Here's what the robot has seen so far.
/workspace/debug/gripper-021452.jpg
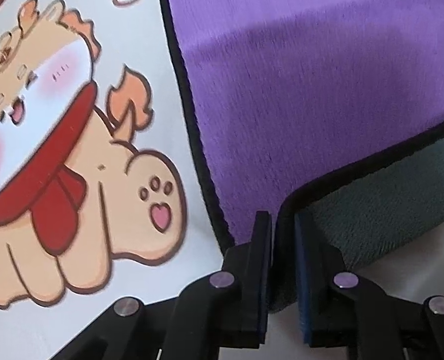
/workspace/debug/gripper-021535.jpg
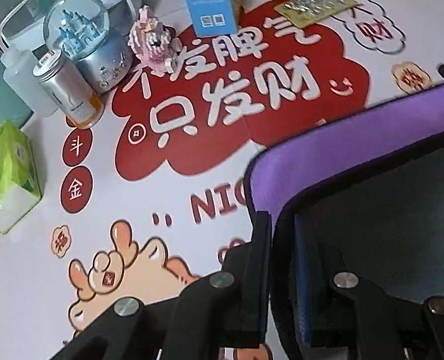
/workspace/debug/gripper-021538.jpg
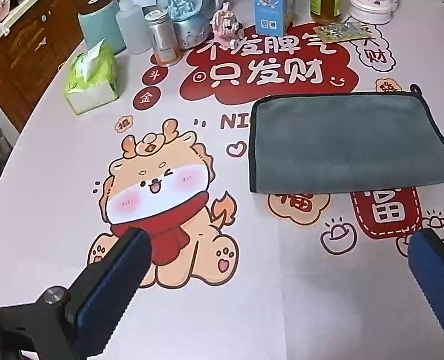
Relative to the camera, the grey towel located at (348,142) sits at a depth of 408 millimetres.
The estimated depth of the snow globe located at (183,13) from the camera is 567 millimetres.
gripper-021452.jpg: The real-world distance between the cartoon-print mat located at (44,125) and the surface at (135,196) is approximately 96 millimetres.
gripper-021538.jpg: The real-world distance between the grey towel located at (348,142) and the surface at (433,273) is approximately 355 millimetres.
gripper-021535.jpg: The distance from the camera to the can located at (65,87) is 341 millimetres.
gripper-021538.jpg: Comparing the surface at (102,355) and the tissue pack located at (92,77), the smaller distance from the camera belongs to the surface at (102,355).
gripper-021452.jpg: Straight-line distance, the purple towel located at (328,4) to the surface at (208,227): 160 millimetres.
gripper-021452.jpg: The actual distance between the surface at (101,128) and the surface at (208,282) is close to 144 millimetres.
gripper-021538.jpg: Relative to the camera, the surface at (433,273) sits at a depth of 82 millimetres.
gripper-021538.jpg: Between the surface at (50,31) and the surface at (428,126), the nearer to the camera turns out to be the surface at (428,126).
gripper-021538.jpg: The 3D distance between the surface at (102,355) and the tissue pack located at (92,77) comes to 466 millimetres.
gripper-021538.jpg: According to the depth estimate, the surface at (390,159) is 373 millimetres from the camera.
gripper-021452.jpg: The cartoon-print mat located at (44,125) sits 199 millimetres from the camera.
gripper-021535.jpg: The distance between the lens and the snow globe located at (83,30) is 357 millimetres.
